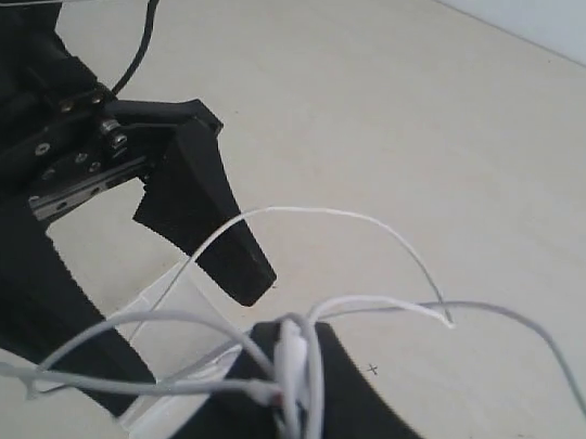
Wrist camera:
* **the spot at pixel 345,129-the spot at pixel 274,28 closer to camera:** spot at pixel 345,129
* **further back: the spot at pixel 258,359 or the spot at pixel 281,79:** spot at pixel 281,79
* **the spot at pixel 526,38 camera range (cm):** 58.2
